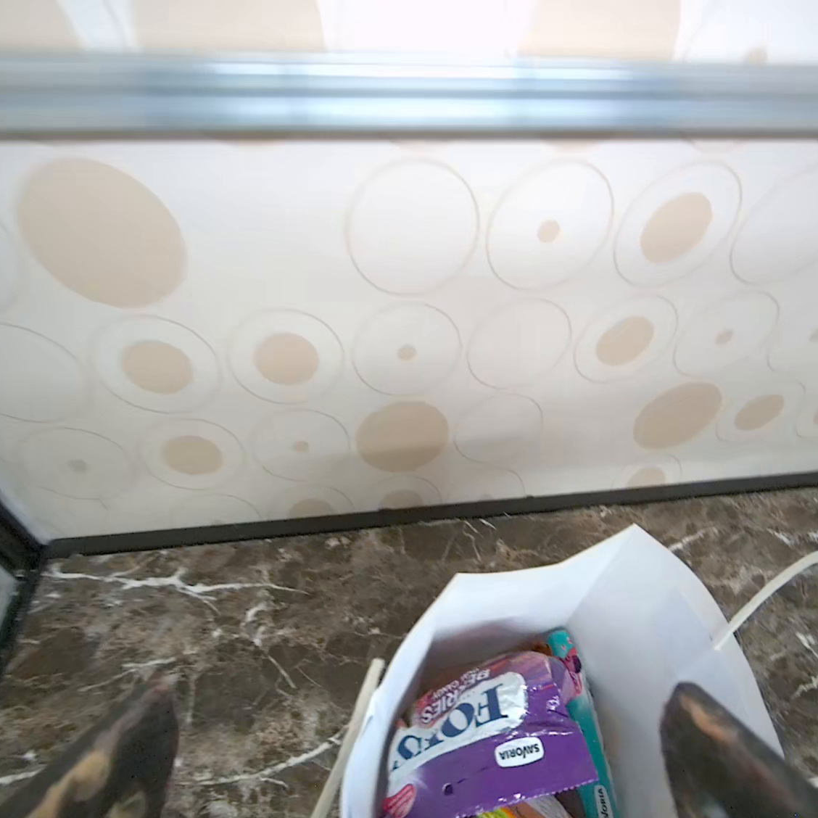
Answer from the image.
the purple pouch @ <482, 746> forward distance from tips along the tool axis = 9.0 cm
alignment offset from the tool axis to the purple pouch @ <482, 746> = right by 3.2 cm, down by 15.5 cm
